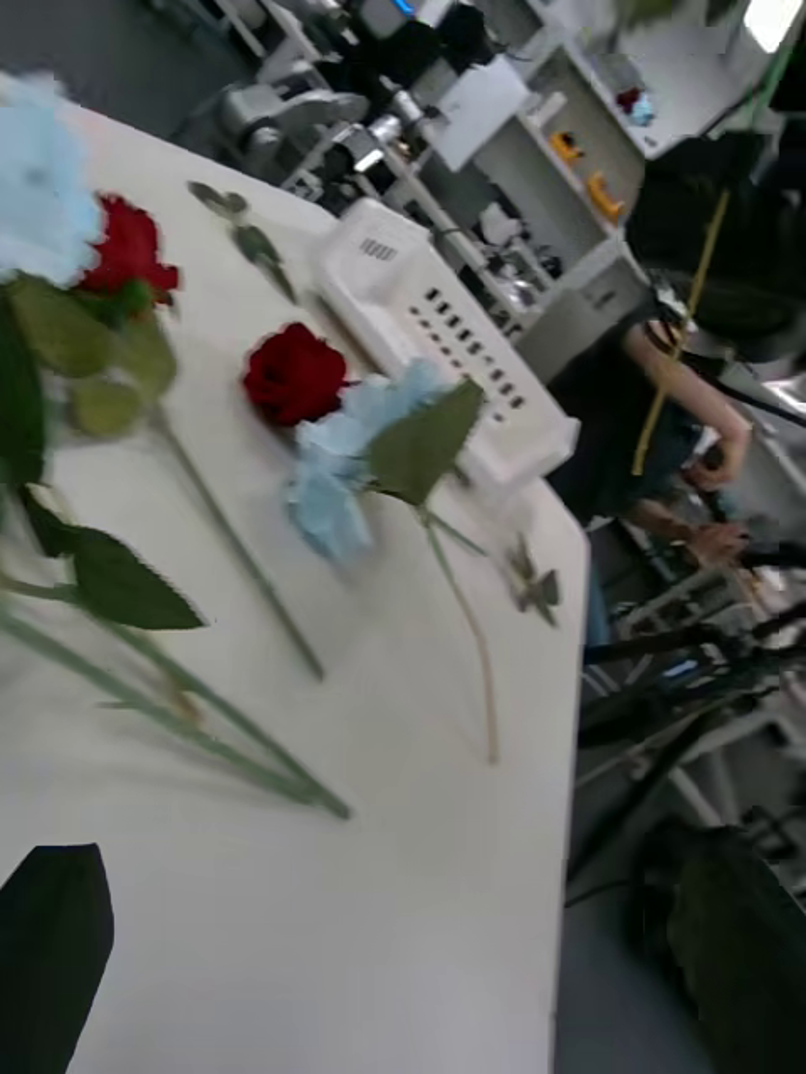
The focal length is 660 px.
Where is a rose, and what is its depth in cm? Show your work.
Position in the image: (293, 375)
Endpoints: (253, 402), (337, 353)
Apparent span = sqrt((337 - 253)^2 + (402 - 353)^2) = 97 px
Actual span: about 7.4 cm
Depth = focal length * actual span / apparent span = 660 * 7.4 / 97 = 50.4 cm
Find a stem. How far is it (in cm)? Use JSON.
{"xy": [160, 420], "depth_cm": 39.6}
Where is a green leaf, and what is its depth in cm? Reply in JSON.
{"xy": [109, 579], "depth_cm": 23.7}
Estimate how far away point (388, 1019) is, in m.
0.276
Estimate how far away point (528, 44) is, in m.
4.773
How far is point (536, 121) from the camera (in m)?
4.922
